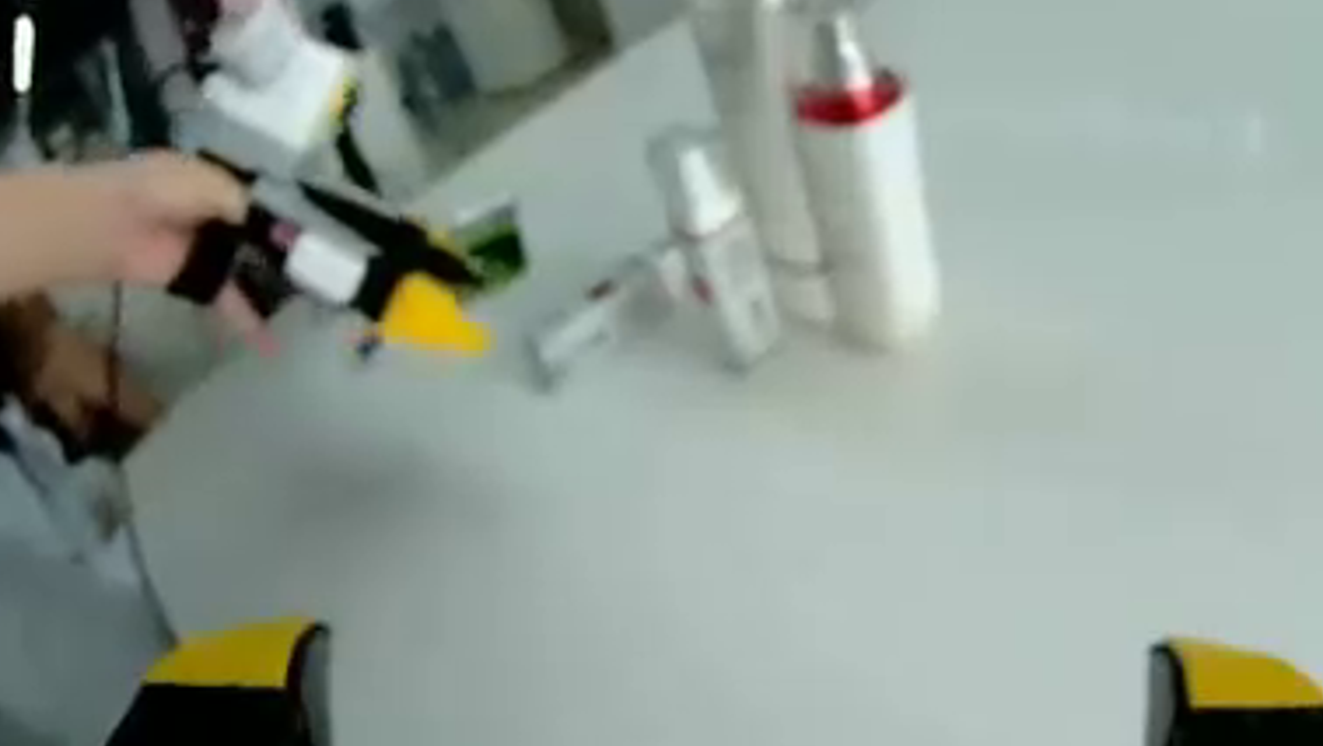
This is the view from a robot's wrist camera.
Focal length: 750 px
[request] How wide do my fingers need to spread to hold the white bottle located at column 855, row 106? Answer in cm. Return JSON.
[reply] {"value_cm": 4.9}
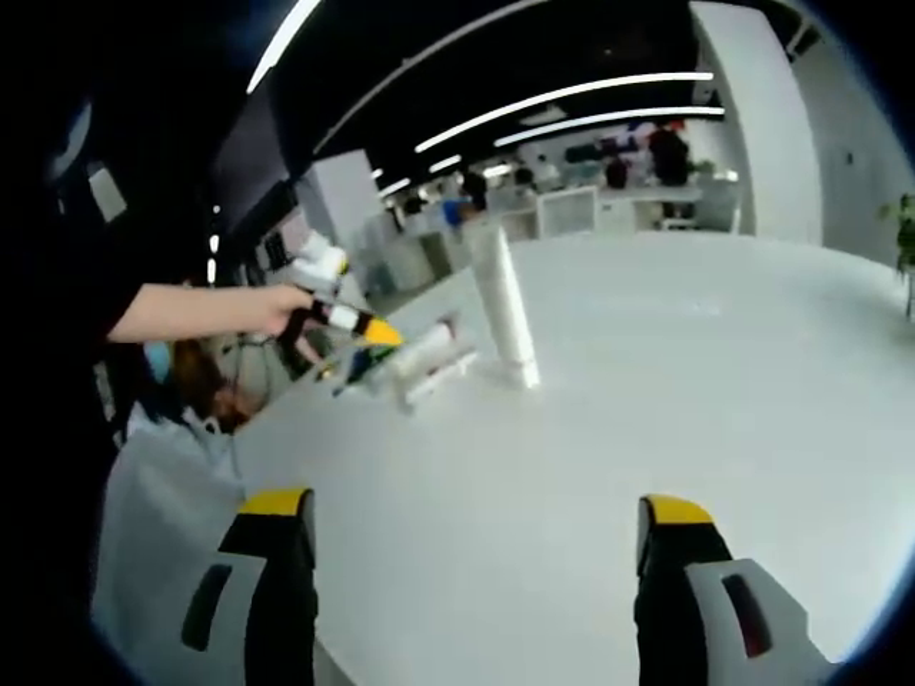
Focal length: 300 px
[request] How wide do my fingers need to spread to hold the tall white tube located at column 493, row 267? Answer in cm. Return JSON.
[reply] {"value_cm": 3.9}
